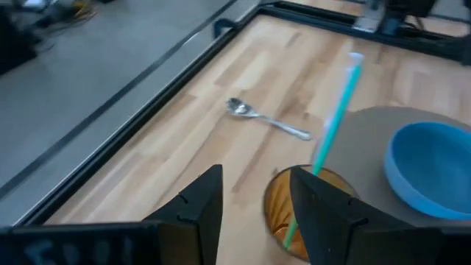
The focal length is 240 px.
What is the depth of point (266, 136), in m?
0.457
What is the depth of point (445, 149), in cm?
37.7
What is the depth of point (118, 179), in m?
0.414
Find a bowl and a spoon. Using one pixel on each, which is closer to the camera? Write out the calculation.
Bowl: pixel (427, 157), depth ~ 38.8 cm
Spoon: pixel (239, 109), depth ~ 47.9 cm
Compare the depths: 38.8 < 47.9
Closer to the camera: bowl
